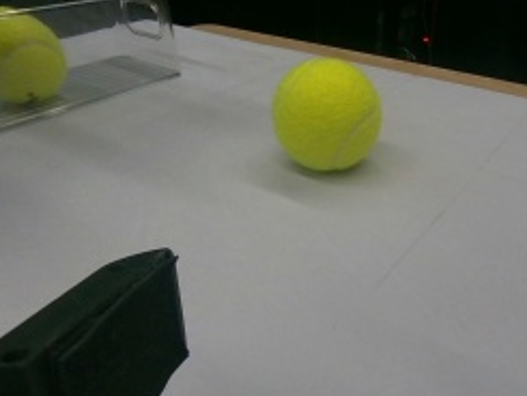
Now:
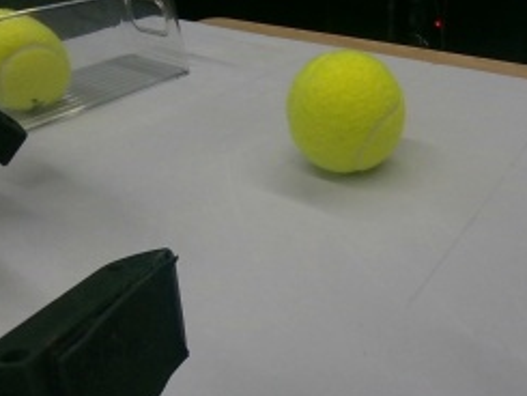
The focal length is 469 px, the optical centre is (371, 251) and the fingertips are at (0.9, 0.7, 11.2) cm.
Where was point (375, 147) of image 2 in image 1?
[352, 147]
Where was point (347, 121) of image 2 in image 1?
[327, 122]
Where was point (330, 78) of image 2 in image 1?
[312, 82]
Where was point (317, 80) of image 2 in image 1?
[300, 84]
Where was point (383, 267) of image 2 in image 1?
[355, 256]
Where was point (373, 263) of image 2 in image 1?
[346, 252]
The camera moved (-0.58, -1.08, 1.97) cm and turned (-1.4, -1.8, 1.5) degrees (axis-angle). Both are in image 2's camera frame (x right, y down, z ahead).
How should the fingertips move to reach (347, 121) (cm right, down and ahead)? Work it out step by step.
Match in image 1: (327, 122)
Lens distortion: small, but the shift is too small to rely on once the turn is undone
Depth ≈ 23.4 cm
Right of the camera = (x - centre x) · depth / focal length = (347 - 371) · 23.4 / 469 = -1.2 cm
Down from the camera = (y - centre y) · depth / focal length = (121 - 251) · 23.4 / 469 = -6.5 cm
From the fingertips = (right, down, depth) - fingertips = (-1.2, -6.5, 23.4) - (0.9, 0.7, 11.2) = (-2.1, -7.2, 12.2) cm
Between the fingers? no
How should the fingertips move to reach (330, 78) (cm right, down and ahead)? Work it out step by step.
Match in image 1: (312, 82)
Lens distortion: small
Without the rotation = (312, 82) rotated by (1.4, 1.8, -1.5) degrees = (322, 71)
Parallax in x = 322 - 330 = -8 px, too small to triangulate
Depth ≈ 23.4 cm
Right of the camera = (x - centre x) · depth / focal length = (330 - 371) · 23.4 / 469 = -2.0 cm
Down from the camera = (y - centre y) · depth / focal length = (78 - 251) · 23.4 / 469 = -8.6 cm
From the fingertips = (right, down, depth) - fingertips = (-2.0, -8.6, 23.4) - (0.9, 0.7, 11.2) = (-2.9, -9.3, 12.2) cm
Between the fingers? no
